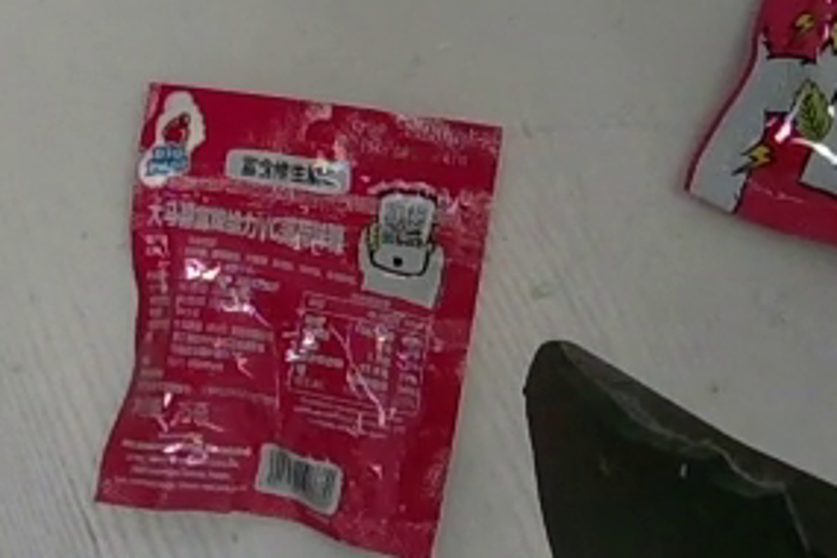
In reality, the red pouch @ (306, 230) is 8 cm wide.
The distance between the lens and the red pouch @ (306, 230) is 29 cm.
